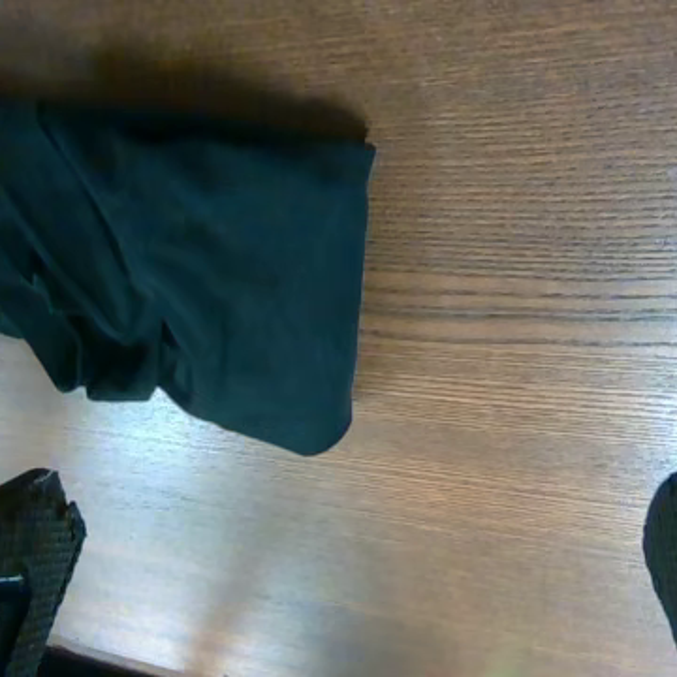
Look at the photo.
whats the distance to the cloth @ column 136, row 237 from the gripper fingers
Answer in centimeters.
Approx. 14.6cm
